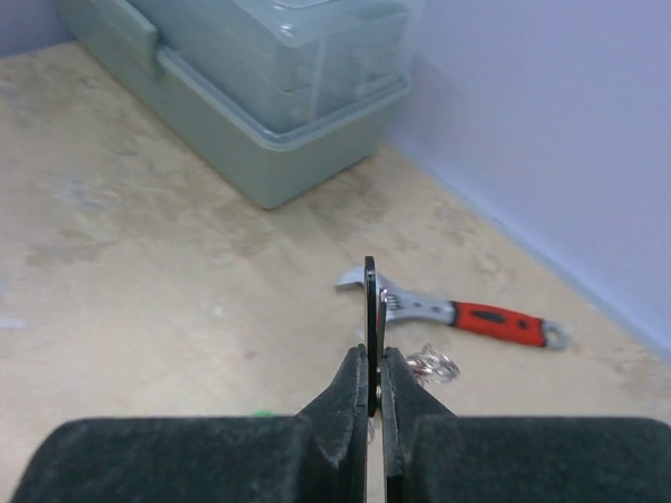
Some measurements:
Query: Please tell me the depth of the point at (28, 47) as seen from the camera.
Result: That's 63.3 centimeters.
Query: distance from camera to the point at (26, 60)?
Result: It's roughly 60.7 centimeters from the lens.
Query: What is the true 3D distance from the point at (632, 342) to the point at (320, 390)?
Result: About 37.1 centimeters, straight-line.
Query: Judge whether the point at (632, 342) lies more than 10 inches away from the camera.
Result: yes
